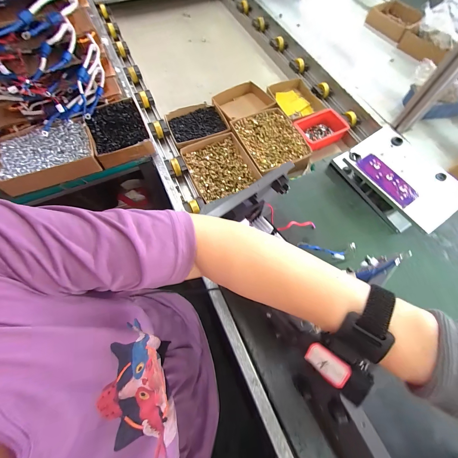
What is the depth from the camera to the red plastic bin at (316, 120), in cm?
72.5
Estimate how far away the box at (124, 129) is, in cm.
60.7
